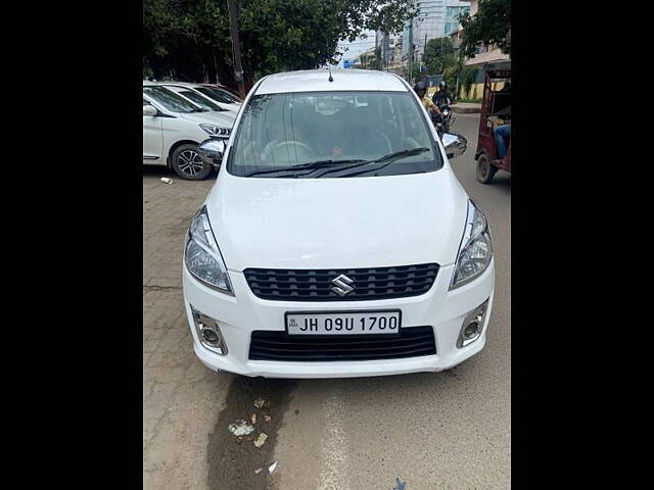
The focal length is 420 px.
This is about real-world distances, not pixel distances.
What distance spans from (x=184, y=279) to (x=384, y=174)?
51.9 inches

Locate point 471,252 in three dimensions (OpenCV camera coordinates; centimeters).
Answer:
(72, 4, 209)

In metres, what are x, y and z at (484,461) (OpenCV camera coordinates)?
(0.72, 0.99, 1.90)

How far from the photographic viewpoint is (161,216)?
18.1ft

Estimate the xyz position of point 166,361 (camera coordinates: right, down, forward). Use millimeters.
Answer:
(-1015, 738, 2641)

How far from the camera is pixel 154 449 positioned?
2016mm

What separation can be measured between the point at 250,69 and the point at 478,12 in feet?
31.8

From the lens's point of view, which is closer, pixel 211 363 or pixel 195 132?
pixel 211 363

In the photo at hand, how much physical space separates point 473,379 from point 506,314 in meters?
0.82

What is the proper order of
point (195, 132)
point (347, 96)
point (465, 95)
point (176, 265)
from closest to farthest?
point (347, 96) → point (176, 265) → point (195, 132) → point (465, 95)

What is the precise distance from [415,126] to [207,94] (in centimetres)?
816

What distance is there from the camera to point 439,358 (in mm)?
1994

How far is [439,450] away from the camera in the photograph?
6.44 feet

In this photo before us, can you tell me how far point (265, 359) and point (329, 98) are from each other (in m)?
2.04

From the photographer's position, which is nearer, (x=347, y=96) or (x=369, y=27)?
(x=347, y=96)

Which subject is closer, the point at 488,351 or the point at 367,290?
the point at 367,290

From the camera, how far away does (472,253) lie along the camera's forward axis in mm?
2090

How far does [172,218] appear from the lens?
5426 mm

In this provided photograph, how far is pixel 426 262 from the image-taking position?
6.29ft

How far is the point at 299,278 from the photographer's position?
1.89 meters

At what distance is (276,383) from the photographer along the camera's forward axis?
2.41 metres

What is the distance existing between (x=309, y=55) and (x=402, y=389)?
1599 cm

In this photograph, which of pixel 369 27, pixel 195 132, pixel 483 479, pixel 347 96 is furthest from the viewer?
pixel 369 27
